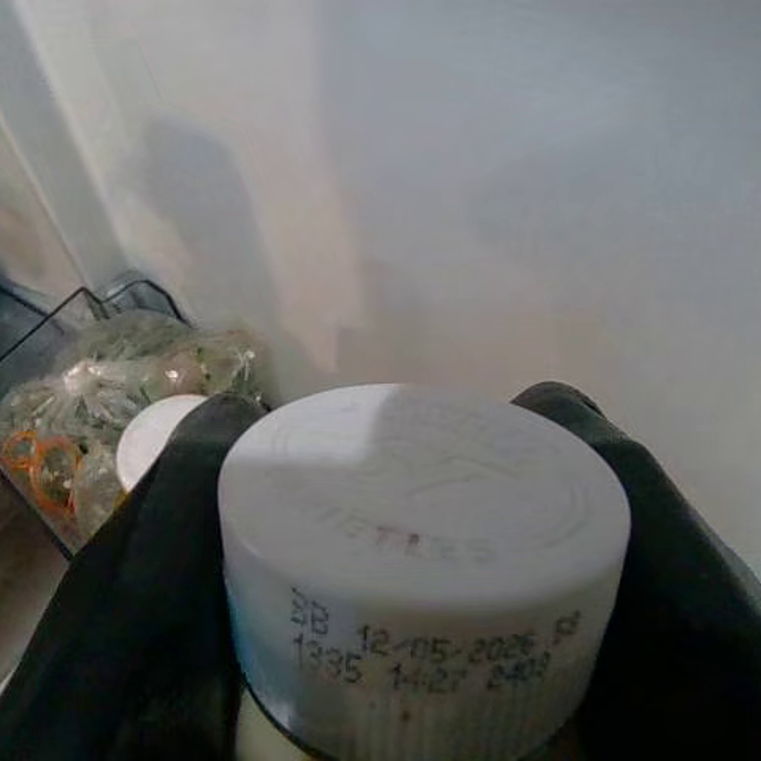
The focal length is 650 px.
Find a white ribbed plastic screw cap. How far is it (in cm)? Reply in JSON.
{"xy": [424, 538], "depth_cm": 5.8}
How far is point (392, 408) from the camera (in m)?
0.076
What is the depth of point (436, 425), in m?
0.073
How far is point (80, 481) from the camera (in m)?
0.307
